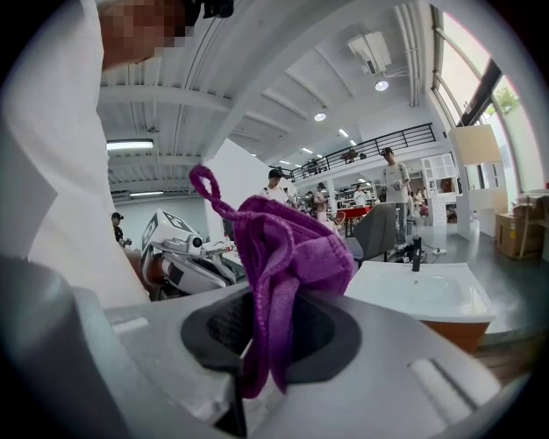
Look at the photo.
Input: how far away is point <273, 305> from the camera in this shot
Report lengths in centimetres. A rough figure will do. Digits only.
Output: 8
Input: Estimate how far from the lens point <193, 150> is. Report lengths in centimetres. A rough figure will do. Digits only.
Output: 264
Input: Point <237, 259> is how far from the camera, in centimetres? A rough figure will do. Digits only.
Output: 134
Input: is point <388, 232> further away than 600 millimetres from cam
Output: yes
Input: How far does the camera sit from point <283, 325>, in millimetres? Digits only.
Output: 75
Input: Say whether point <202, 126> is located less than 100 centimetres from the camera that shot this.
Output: no
